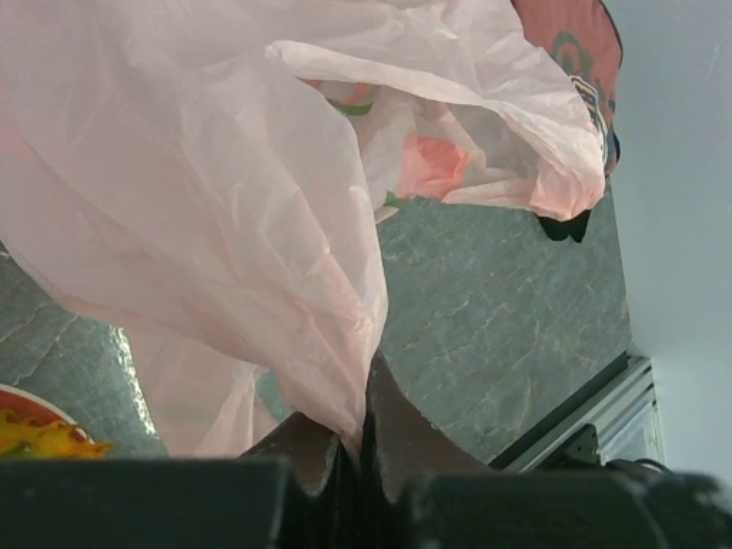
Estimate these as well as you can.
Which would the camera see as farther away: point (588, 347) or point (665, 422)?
Point (665, 422)
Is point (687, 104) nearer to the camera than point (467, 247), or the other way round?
Point (467, 247)
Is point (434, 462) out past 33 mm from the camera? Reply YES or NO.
YES
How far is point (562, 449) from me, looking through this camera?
Approximately 688 mm
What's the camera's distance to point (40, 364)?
Approximately 325 mm
